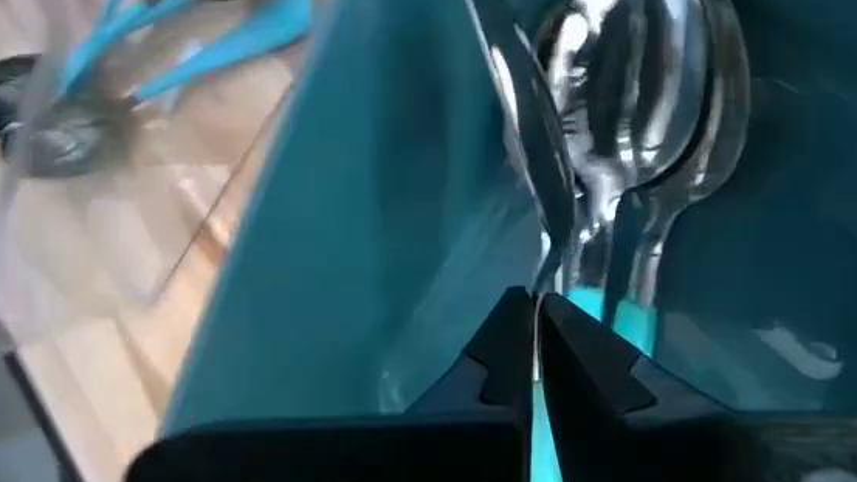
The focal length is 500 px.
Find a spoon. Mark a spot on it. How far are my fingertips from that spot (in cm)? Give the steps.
Where the fingertips would meet: pixel (546, 308), depth ≈ 10.9 cm
Spoon: pixel (628, 68), depth ≈ 11.8 cm
Ahead = object depth - fingertip depth = 11.8 - 10.9 = 0.9 cm
Right of the fingertips ≈ 2.0 cm
Down from the fingertips ≈ -5.5 cm
Straight-line distance = √(ahead² + right² + down²) = √(0.9² + 2.0² + (-5.5)²) = 5.9 cm
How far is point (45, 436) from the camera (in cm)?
33.6
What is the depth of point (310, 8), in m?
0.19
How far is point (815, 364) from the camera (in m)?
0.13
